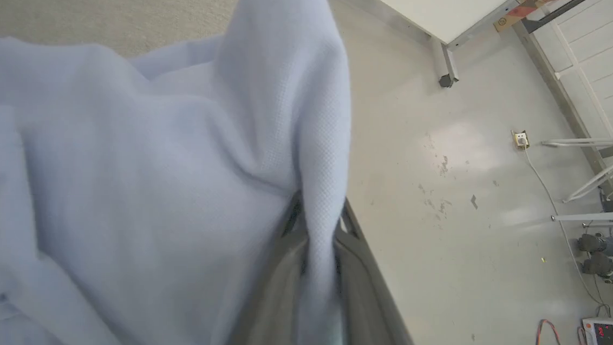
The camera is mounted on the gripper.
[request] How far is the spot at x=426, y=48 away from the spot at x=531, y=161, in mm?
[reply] About 845 millimeters.
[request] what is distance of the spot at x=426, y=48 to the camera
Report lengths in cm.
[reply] 115.5 centimeters.
